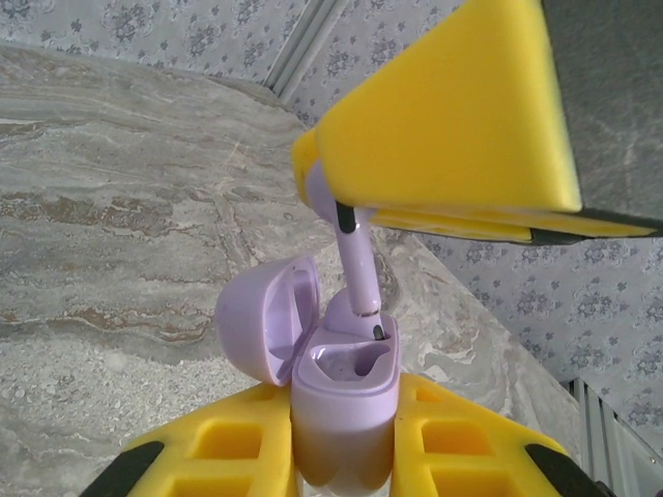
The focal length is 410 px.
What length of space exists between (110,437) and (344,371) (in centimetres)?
19.4

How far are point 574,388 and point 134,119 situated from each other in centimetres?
71.2

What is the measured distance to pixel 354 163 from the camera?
0.221 feet

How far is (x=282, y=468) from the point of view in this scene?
5.7 cm

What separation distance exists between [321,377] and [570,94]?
58mm

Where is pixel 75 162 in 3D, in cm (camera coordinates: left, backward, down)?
(21.4, -32.9, -7.1)

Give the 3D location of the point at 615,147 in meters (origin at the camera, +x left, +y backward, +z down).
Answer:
(-0.040, -0.057, -0.014)

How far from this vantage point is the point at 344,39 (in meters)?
0.705

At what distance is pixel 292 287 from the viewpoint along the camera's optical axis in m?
0.089

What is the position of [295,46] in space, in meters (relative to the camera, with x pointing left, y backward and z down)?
(0.073, -0.724, -0.364)

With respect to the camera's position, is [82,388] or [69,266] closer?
[82,388]

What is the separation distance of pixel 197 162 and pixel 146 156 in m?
0.056

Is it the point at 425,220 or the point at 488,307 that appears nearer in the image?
the point at 425,220

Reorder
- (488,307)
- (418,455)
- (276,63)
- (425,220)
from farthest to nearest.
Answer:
(276,63) > (488,307) > (425,220) > (418,455)

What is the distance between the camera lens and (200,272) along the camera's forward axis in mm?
328

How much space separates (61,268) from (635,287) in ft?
2.273

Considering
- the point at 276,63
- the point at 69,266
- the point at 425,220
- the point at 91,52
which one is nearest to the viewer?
the point at 425,220

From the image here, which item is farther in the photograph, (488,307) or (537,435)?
(488,307)

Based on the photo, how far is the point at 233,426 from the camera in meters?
0.068

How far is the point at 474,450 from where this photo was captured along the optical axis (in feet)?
0.221

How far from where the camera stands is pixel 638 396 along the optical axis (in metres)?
0.614

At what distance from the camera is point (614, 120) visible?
0.186ft

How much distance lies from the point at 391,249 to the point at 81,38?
0.450m
